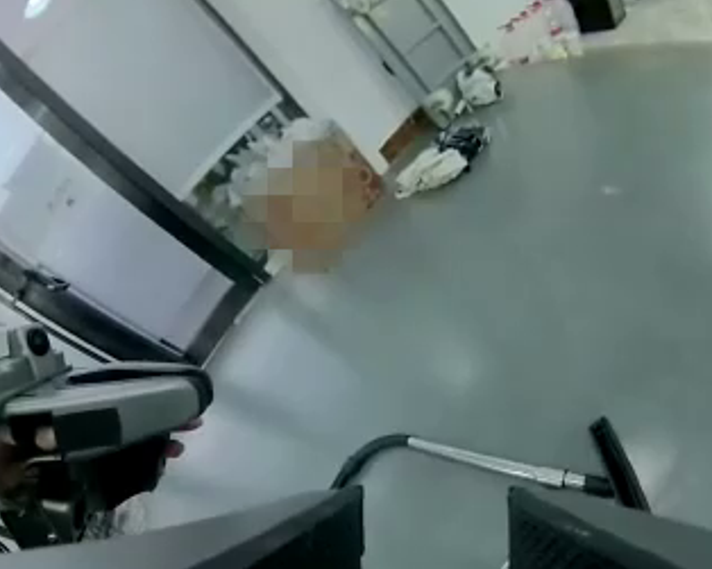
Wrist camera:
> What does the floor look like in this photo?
The floor is smooth, slightly shiny and grey-green.
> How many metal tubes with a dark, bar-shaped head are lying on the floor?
There is one metal tube with a dark, bar-shaped head.
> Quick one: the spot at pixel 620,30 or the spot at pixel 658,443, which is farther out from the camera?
the spot at pixel 620,30
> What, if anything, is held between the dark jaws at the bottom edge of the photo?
Nothing is held between the jaws.
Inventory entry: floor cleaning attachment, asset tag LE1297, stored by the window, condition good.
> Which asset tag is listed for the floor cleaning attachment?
The listed asset tag is LE1297.
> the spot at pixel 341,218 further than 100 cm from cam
yes
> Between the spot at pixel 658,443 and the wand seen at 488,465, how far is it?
around 37.8 cm
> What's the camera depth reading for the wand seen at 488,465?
around 67.5 cm
